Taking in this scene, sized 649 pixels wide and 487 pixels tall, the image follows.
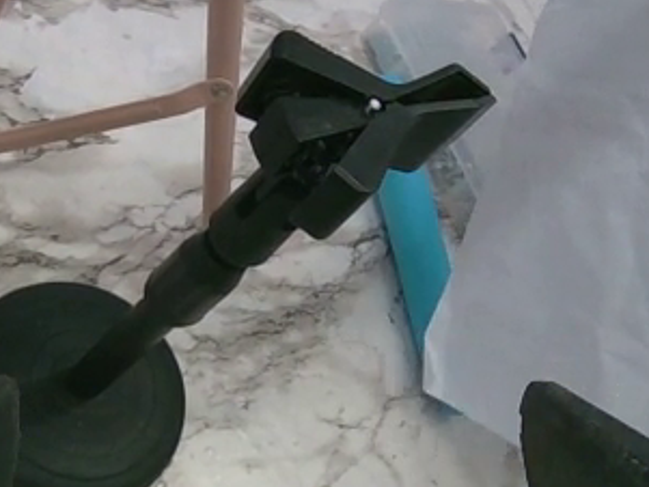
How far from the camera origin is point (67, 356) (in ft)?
1.235

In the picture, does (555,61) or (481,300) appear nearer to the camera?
(555,61)

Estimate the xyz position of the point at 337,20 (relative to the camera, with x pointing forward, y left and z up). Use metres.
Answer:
(0.662, -0.010, 0.171)

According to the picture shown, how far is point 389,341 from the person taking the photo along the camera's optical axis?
1.721 ft

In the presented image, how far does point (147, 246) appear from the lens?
0.454m

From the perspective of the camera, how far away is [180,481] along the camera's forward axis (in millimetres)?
398

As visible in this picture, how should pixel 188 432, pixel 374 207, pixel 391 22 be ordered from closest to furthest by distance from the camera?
pixel 188 432 < pixel 374 207 < pixel 391 22

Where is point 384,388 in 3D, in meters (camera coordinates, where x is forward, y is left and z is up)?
(0.503, -0.036, -0.087)

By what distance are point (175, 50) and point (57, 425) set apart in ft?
0.893

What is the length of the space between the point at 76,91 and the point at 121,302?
14.0cm

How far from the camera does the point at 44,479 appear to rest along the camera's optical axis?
346 mm

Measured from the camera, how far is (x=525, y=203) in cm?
43.6

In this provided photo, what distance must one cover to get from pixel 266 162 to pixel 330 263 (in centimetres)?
30.4

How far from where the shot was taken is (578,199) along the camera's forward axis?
420mm

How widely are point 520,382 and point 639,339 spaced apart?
0.067 metres

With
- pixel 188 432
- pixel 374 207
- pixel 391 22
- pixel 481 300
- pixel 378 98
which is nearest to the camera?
pixel 378 98

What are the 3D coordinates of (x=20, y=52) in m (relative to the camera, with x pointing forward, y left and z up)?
(0.468, 0.168, 0.105)

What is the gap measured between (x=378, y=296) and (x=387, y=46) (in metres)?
0.209

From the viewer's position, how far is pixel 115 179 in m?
0.463

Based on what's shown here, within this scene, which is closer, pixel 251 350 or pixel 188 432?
pixel 188 432

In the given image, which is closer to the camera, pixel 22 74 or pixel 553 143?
pixel 553 143

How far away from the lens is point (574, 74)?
16.52 inches

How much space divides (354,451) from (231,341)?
0.093 meters
